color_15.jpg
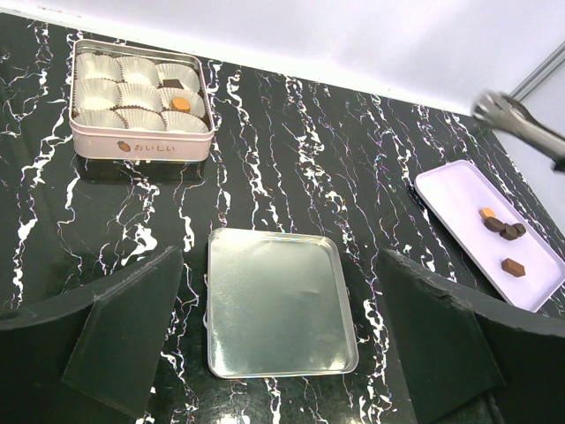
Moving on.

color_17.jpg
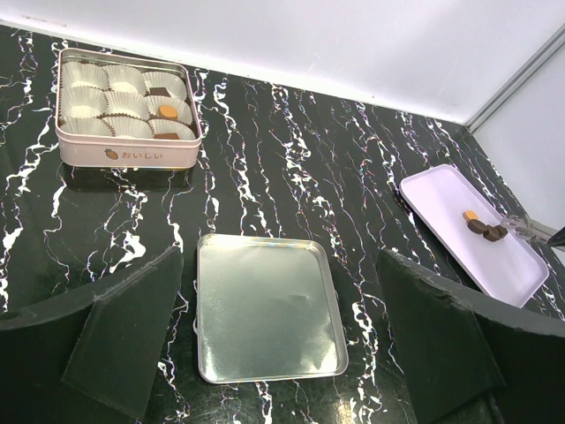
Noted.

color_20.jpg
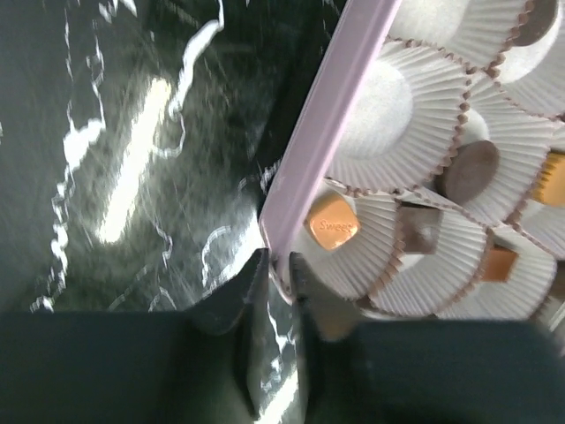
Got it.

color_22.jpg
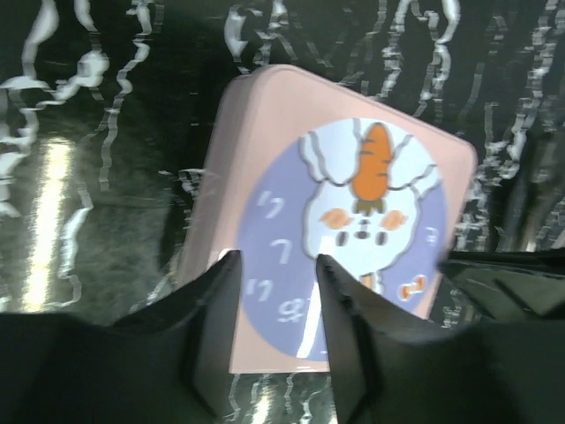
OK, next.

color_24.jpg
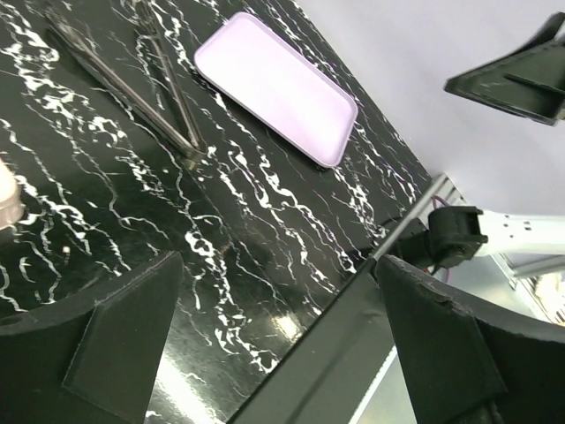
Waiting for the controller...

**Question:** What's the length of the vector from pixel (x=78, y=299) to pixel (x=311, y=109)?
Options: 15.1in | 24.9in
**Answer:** 24.9in

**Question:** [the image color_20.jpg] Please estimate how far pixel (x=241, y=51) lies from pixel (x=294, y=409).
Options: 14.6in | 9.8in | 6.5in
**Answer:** 9.8in

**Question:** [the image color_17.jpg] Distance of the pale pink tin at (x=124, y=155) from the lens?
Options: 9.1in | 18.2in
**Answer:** 18.2in

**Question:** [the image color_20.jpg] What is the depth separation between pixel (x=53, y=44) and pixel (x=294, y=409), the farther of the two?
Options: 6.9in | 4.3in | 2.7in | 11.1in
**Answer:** 4.3in

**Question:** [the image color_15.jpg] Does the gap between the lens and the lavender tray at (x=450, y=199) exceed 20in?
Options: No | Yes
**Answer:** Yes

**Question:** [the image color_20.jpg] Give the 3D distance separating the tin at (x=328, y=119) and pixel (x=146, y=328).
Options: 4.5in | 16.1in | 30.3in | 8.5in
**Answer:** 4.5in

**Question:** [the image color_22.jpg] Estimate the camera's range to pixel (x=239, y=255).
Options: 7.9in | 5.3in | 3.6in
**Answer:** 5.3in

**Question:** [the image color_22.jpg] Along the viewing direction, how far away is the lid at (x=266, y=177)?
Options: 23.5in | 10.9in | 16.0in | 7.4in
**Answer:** 7.4in

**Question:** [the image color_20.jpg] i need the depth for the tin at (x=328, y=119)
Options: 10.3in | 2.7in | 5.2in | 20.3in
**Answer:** 5.2in

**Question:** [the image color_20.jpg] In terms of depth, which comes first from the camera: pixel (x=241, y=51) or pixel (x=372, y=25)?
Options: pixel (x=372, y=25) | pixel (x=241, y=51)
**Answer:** pixel (x=372, y=25)

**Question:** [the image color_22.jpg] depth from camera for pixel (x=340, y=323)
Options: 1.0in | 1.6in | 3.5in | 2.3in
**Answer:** 3.5in

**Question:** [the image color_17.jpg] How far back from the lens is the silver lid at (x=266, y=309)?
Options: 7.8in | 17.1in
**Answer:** 17.1in

